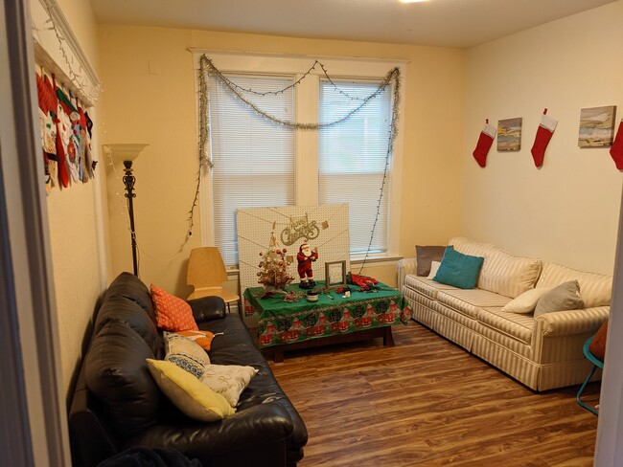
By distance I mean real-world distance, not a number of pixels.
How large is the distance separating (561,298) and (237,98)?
3136 mm

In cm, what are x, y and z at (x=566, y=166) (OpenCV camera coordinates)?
(208, -54, 370)

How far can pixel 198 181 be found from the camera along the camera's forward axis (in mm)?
4152

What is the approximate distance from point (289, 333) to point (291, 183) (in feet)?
5.18

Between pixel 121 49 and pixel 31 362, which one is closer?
pixel 31 362

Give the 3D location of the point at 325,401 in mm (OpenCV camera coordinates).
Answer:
(93, 1121, 3018)

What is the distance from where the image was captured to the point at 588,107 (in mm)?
3467

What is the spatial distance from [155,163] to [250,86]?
3.67ft

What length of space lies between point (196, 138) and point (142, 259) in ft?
3.96

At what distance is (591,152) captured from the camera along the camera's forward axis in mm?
3469

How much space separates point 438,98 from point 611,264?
2.34 metres

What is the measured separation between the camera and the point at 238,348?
9.37 ft

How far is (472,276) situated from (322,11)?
8.53 feet

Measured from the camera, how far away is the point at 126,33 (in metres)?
3.80

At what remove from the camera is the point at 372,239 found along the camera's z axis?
4.84 meters

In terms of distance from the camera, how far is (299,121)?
4355 millimetres

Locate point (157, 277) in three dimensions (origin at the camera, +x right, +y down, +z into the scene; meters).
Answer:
(-1.41, 0.41, 4.16)

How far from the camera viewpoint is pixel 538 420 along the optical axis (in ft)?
9.12

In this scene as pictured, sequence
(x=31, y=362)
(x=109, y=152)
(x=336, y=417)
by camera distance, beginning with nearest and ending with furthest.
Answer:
(x=31, y=362)
(x=336, y=417)
(x=109, y=152)

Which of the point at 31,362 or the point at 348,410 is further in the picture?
the point at 348,410

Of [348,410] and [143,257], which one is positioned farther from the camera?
[143,257]

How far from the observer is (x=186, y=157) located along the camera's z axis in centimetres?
410

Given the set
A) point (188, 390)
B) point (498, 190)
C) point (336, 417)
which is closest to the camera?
point (188, 390)
